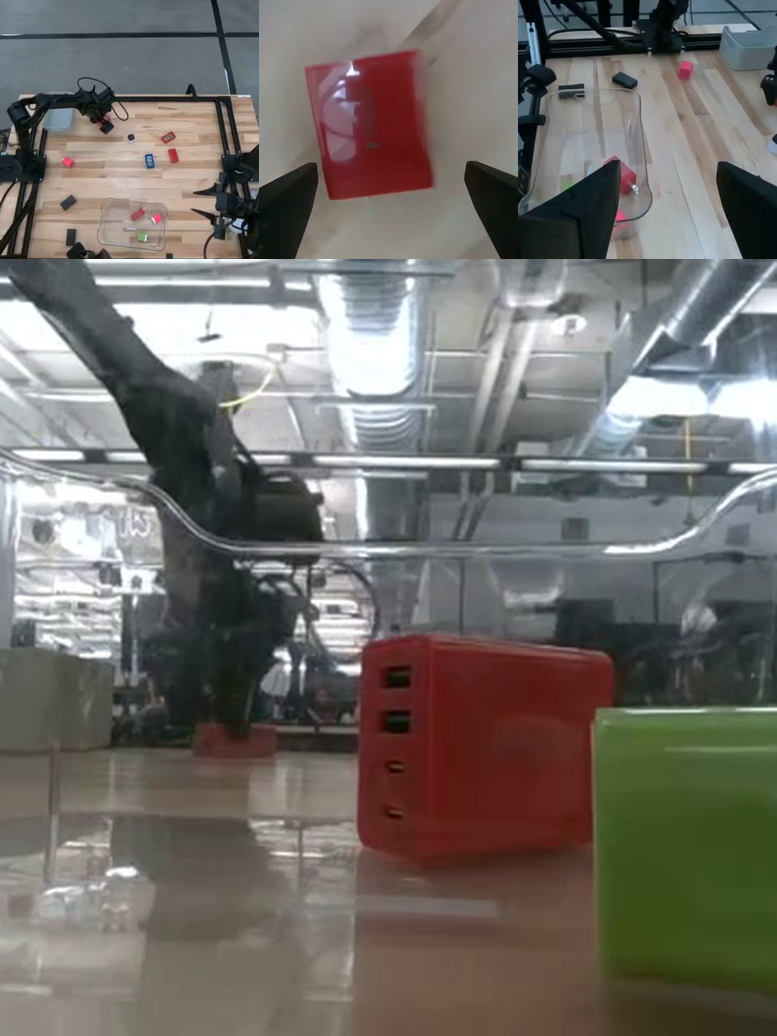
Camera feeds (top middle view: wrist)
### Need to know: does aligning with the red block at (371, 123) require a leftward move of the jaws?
yes

